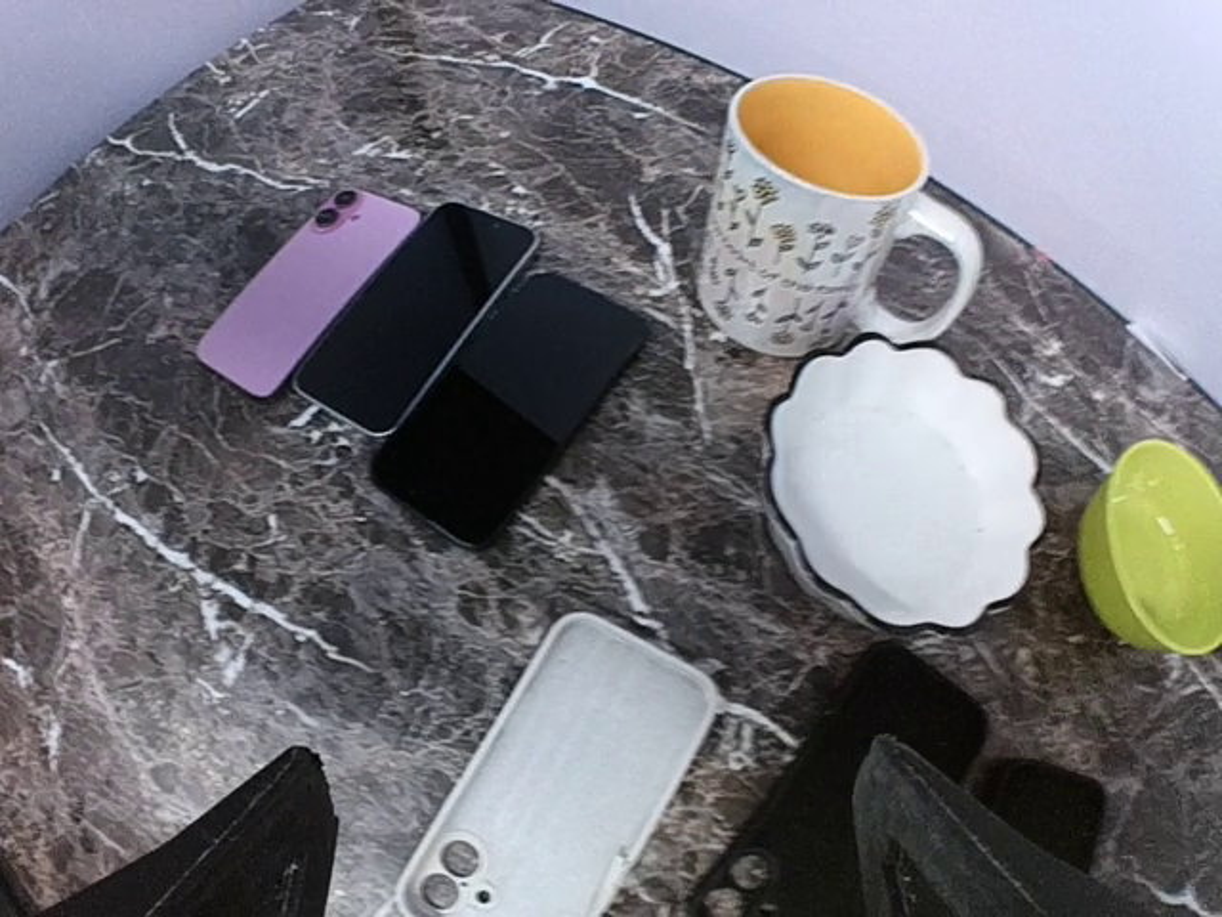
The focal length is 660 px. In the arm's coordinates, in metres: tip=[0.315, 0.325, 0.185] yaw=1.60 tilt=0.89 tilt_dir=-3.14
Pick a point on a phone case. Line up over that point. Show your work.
Phone case: at (548, 816)
Where the gripper would land: (581, 769)
Offset right in the picture ≈ -0.014 m
Offset up in the picture ≈ -0.021 m
Picture right, in the arm's axes = (cos(yaw), sin(yaw)) = (cos(1.60), sin(1.60)) = (-0.029, 1.000)
Picture up, in the arm's axes = (-sin(yaw), cos(yaw)) = (-1.000, -0.029)
Move = offset right × picture right + offset up × picture up = -0.014 × (-0.029, 1.000) + (-0.021) × (-1.000, -0.029) = (0.021, -0.013) m
New position = tip + move = (0.315, 0.325) + (0.021, -0.013) = (0.336, 0.312) m
Distance to move = √(0.021² + (-0.013)²) = 0.025 m
Lined up to begin with (within 0.02 m)? 0.025 ≥ 0.02, so no
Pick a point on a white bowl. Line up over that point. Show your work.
White bowl: at (902, 476)
Where the gripper would land: (581, 769)
Offset right in the picture ≈ 0.153 m
Offset up in the picture ≈ 0.126 m
Picture right, in the arm's axes = (cos(yaw), sin(yaw)) = (cos(1.60), sin(1.60)) = (-0.029, 1.000)
Picture up, in the arm's axes = (-sin(yaw), cos(yaw)) = (-1.000, -0.029)
Move = offset right × picture right + offset up × picture up = 0.153 × (-0.029, 1.000) + 0.126 × (-1.000, -0.029) = (-0.130, 0.149) m
New position = tip + move = (0.315, 0.325) + (-0.130, 0.149) = (0.185, 0.474) m
Distance to move = √((-0.130)² + 0.149²) = 0.198 m
Lined up to begin with (within 0.02 m)? 0.198 ≥ 0.02, so no
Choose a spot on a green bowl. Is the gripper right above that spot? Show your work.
Green bowl: at (1152, 524)
Where the gripper would land: (581, 769)
Offset right in the picture ≈ 0.318 m
Offset up in the picture ≈ 0.092 m
Picture right, in the arm's axes = (cos(yaw), sin(yaw)) = (cos(1.60), sin(1.60)) = (-0.029, 1.000)
Picture up, in the arm's axes = (-sin(yaw), cos(yaw)) = (-1.000, -0.029)
Move = offset right × picture right + offset up × picture up = 0.318 × (-0.029, 1.000) + 0.092 × (-1.000, -0.029) = (-0.101, 0.315) m
New position = tip + move = (0.315, 0.325) + (-0.101, 0.315) = (0.214, 0.640) m
Distance to move = √((-0.101)² + 0.315²) = 0.331 m
Lined up (within 0.02 m)? 0.331 ≥ 0.02, so no
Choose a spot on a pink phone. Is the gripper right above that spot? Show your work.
Pink phone: at (302, 287)
Where the gripper would land: (581, 769)
Offset right in the picture ≈ -0.161 m
Offset up in the picture ≈ 0.241 m
Picture right, in the arm's axes = (cos(yaw), sin(yaw)) = (cos(1.60), sin(1.60)) = (-0.029, 1.000)
Picture up, in the arm's axes = (-sin(yaw), cos(yaw)) = (-1.000, -0.029)
Move = offset right × picture right + offset up × picture up = -0.161 × (-0.029, 1.000) + 0.241 × (-1.000, -0.029) = (-0.236, -0.168) m
New position = tip + move = (0.315, 0.325) + (-0.236, -0.168) = (0.079, 0.157) m
Distance to move = √((-0.236)² + (-0.168)²) = 0.290 m
Lined up (within 0.02 m)? 0.290 ≥ 0.02, so no
